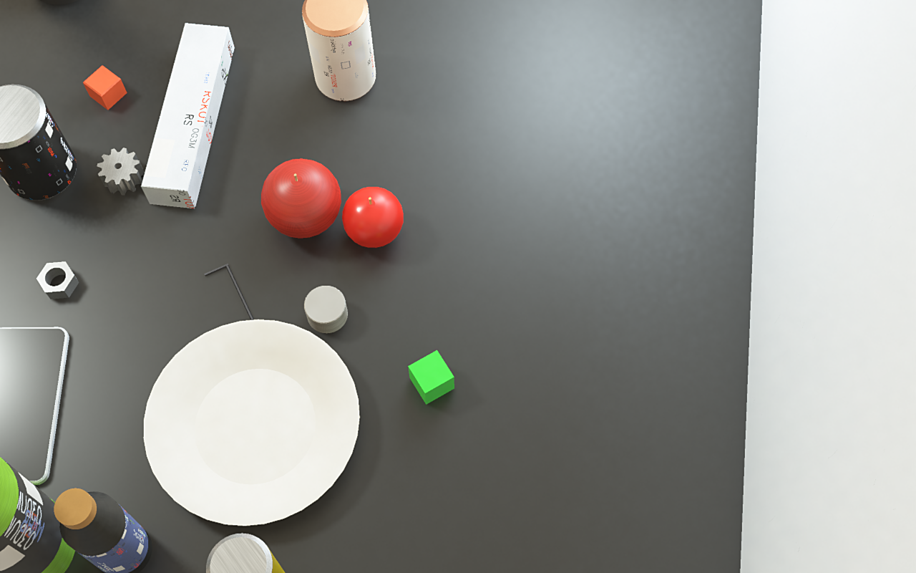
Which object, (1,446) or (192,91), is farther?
(192,91)

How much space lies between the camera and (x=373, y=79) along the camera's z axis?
50.69 inches

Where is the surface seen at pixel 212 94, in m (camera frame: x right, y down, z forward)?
(-0.258, -0.201, 1.257)

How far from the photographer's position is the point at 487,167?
1.255 m

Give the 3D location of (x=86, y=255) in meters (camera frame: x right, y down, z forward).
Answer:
(-0.377, -0.032, 1.216)

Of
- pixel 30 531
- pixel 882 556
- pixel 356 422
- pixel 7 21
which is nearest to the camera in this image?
pixel 882 556

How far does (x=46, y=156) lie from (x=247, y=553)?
47.9cm

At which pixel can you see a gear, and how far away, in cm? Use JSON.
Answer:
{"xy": [120, 171], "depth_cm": 123.1}

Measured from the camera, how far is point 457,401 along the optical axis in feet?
3.762

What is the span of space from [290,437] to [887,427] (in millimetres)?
596

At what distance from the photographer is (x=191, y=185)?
3.986 feet

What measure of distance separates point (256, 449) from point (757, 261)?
1.703ft

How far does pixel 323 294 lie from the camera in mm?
1167

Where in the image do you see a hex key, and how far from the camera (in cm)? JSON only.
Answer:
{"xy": [235, 285], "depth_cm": 119.7}

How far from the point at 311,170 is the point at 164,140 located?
0.559 feet

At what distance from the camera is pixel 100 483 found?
1.115 meters

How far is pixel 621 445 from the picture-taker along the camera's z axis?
1.127 meters

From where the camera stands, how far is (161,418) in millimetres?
1123

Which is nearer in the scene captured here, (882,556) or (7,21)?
(882,556)
